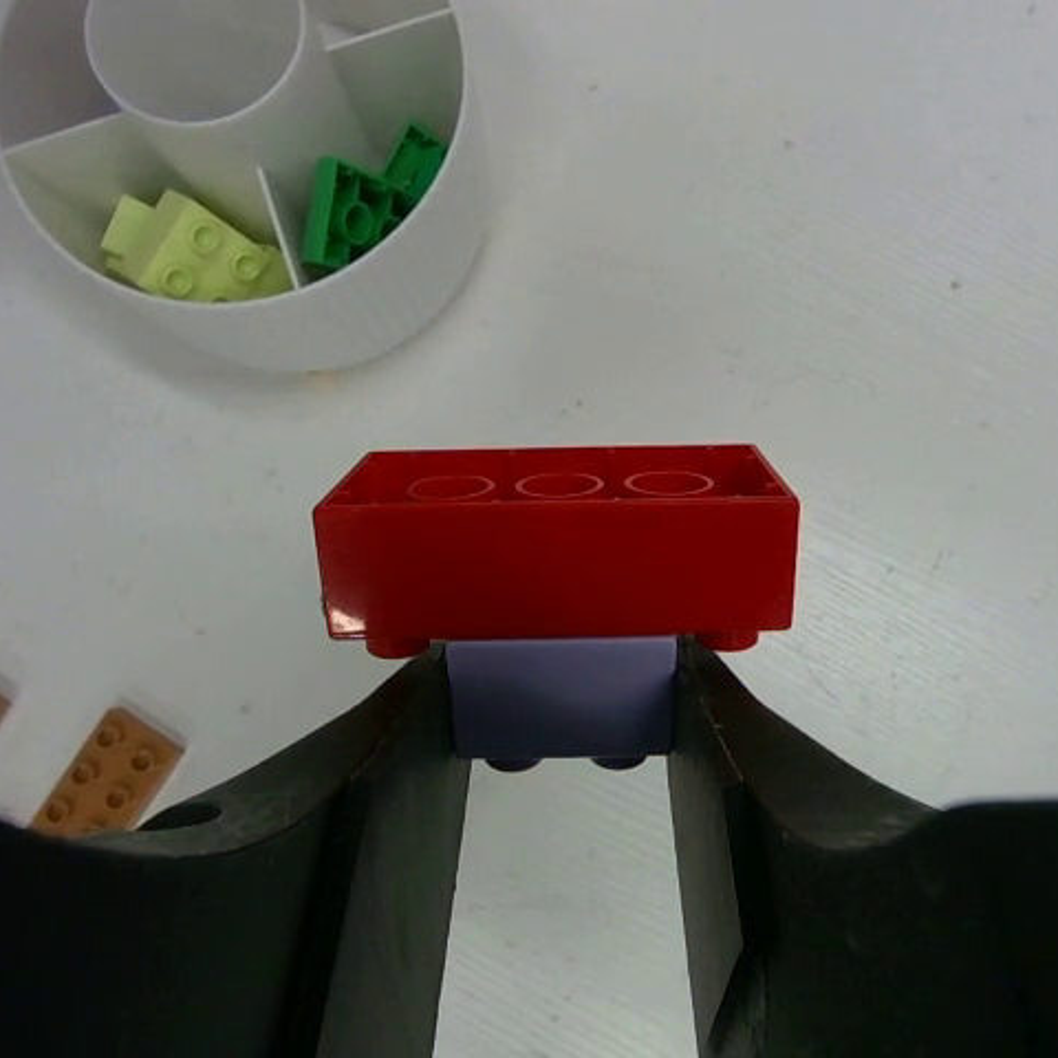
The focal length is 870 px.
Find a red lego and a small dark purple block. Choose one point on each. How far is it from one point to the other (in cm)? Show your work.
Red lego: at (472, 541), depth: about 11.7 cm
Small dark purple block: at (532, 699), depth: about 12.5 cm
Offset across the image: about 2.4 cm
Depth offset = 12.5 - 11.7 = 0.8 cm
Total distance = sqrt(offset across the image^2 + depth offset^2) = sqrt(2.4^2 + 0.8^2) = 2.5 cm
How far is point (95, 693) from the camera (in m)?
0.337
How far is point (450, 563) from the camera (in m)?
0.117
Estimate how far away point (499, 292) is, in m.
0.358
